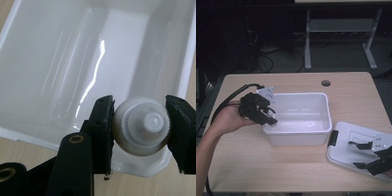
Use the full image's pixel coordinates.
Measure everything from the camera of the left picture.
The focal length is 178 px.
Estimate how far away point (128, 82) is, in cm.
28.4
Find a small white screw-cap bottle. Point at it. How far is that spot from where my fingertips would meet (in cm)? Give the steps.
Where the fingertips would meet: pixel (139, 109), depth ≈ 11.4 cm
Small white screw-cap bottle: pixel (143, 127), depth ≈ 8.0 cm
Ahead = object depth - fingertip depth = 8.0 - 11.4 = -3.4 cm
Right of the fingertips ≈ -0.1 cm
Down from the fingertips ≈ 0.6 cm
Straight-line distance = sqrt(ahead^2 + right^2 + down^2) = sqrt((-3.4)^2 + (-0.1)^2 + 0.6^2) = 3.5 cm
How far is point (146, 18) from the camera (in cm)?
30.4
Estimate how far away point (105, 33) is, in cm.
30.3
